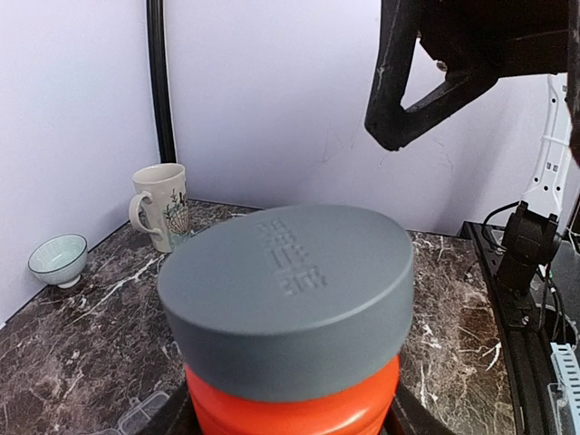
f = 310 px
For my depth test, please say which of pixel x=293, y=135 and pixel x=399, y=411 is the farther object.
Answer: pixel x=293, y=135
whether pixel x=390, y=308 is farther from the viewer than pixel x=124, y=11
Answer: no
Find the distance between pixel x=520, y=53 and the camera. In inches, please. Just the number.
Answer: 3.5
